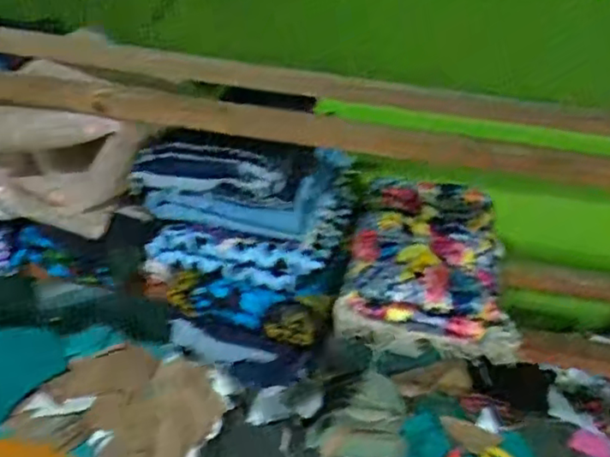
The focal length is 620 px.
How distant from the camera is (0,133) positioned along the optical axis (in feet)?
2.19

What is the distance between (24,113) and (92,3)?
302mm

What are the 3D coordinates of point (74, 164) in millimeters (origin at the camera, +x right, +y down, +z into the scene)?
(-263, -73, 712)

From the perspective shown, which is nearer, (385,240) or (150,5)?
(385,240)

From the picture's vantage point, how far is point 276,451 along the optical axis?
2.919ft

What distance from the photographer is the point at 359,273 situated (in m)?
0.74

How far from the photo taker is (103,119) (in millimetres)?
679

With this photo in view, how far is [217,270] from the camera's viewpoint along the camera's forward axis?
2.263 ft

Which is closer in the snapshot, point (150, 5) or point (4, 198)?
point (4, 198)

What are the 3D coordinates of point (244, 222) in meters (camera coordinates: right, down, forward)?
(-0.066, -0.006, 0.683)

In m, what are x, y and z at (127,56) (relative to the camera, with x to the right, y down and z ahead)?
(-0.267, -0.260, 0.936)

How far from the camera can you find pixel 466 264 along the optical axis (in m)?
0.82

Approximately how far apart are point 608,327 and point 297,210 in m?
0.78

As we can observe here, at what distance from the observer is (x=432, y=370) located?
3.400 feet

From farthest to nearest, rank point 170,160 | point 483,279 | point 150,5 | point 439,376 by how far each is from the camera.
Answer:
point 439,376
point 150,5
point 483,279
point 170,160

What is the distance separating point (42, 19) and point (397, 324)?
0.66 meters

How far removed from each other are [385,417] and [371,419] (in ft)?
0.07

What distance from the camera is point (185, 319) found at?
0.70 meters

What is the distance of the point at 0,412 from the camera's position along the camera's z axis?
91.6 centimetres

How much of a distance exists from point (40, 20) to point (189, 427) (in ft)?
2.04

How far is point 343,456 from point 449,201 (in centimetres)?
38.5

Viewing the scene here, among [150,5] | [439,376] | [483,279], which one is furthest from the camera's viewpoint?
[439,376]

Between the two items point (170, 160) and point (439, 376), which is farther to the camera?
point (439, 376)
